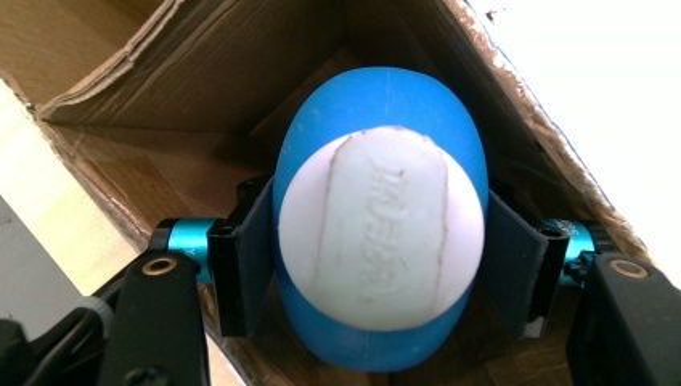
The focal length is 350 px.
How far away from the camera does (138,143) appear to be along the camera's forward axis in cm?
11.5

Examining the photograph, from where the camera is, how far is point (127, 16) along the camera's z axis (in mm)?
184

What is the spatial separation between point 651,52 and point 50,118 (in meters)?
0.31

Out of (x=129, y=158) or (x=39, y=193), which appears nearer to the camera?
(x=129, y=158)

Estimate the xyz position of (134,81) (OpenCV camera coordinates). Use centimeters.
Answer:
(-5.4, -2.9, 9.0)

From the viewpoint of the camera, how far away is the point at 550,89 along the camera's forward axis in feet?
0.75

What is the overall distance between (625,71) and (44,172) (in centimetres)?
43.8

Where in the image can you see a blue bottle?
(381, 161)

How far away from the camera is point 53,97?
0.307 feet

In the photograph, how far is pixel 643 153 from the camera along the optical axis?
22.9cm

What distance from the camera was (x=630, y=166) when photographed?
9.07 inches

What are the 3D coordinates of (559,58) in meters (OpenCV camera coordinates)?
(0.144, -0.088, 0.227)

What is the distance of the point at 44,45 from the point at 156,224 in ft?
0.23

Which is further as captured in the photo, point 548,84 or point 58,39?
point 548,84

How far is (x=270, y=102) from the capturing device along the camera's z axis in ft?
0.73

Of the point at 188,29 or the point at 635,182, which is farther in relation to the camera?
the point at 635,182

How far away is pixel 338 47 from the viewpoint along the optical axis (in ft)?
0.75

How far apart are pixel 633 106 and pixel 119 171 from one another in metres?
0.29
